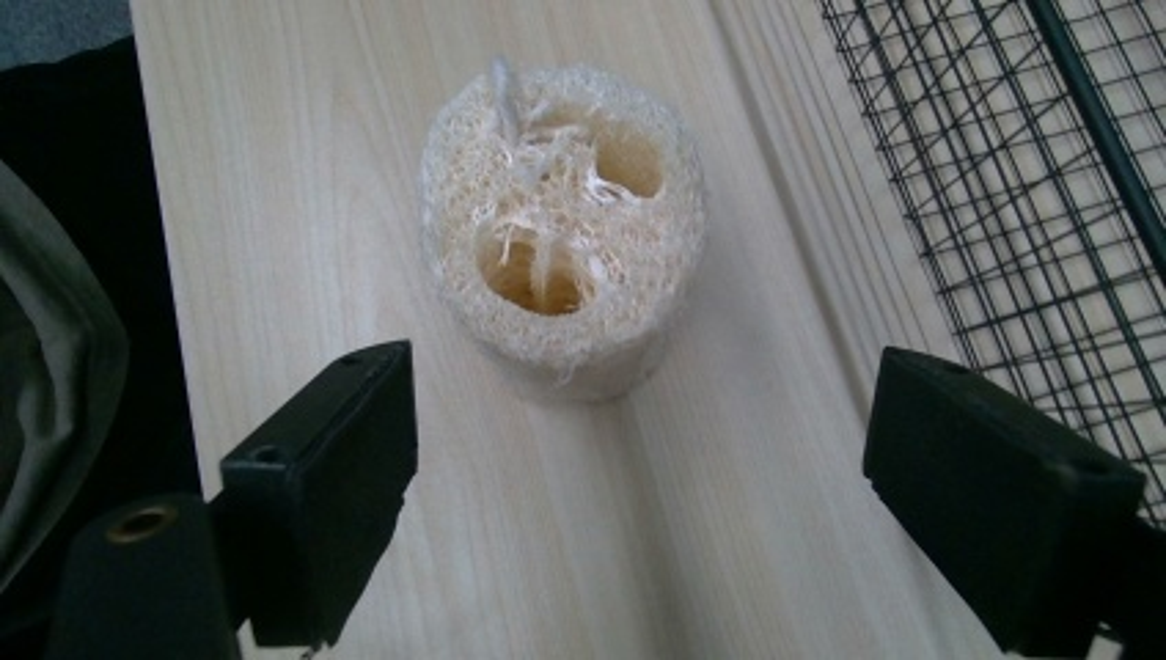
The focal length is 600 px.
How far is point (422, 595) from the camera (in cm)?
18.1
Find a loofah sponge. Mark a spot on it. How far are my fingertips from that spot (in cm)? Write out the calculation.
Where the fingertips would meet: pixel (629, 364), depth ≈ 11.2 cm
Loofah sponge: pixel (565, 185), depth ≈ 12.1 cm
Forward = object depth - fingertip depth = 12.1 - 11.2 = 0.9 cm
Right of the fingertips ≈ -1.2 cm
Down from the fingertips ≈ -3.6 cm
Total distance = √(forward² + right² + down²) = √(0.9² + (-1.2)² + (-3.6)²) = 3.9 cm
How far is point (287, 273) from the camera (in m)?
0.202
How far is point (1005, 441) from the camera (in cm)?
7.0
